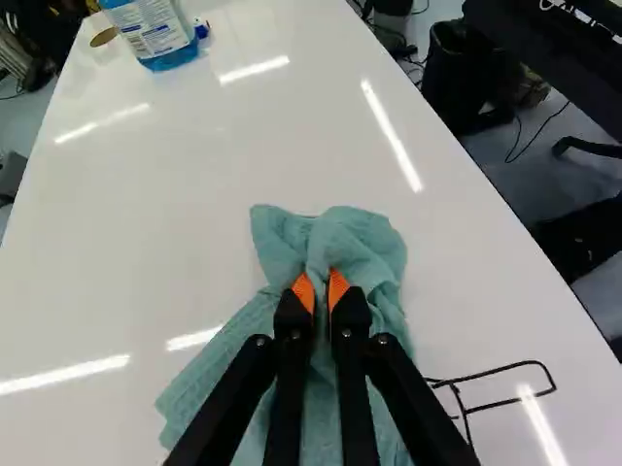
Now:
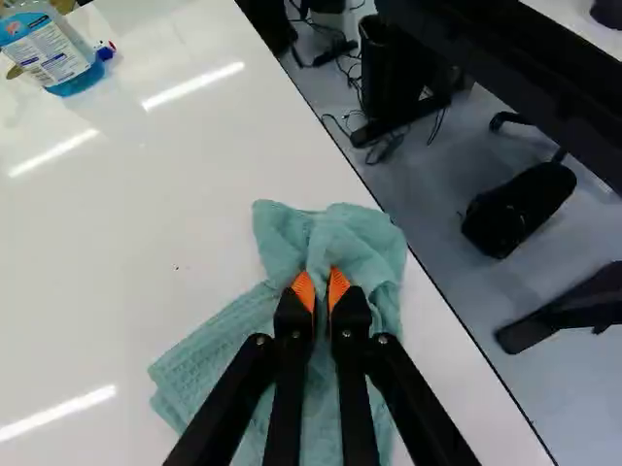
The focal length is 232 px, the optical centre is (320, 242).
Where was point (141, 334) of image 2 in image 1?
hidden
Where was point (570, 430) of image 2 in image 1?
out of view
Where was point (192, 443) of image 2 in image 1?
on the gripper
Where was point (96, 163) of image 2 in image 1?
[195, 146]
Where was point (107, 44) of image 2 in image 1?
[204, 22]
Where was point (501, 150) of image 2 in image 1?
[563, 178]
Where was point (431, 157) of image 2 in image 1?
[486, 175]
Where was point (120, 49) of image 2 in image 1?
[213, 30]
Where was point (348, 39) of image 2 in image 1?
[408, 43]
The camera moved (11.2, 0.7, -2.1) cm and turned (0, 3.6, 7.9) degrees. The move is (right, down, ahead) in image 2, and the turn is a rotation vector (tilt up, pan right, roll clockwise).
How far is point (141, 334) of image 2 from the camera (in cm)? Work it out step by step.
Same point in image 1: hidden, so can't triangulate
Depth by eye ≈ 21.9 cm
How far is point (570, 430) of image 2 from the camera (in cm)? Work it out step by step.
Same point in image 1: out of view, so can't triangulate
Depth by eye ≈ 71.7 cm
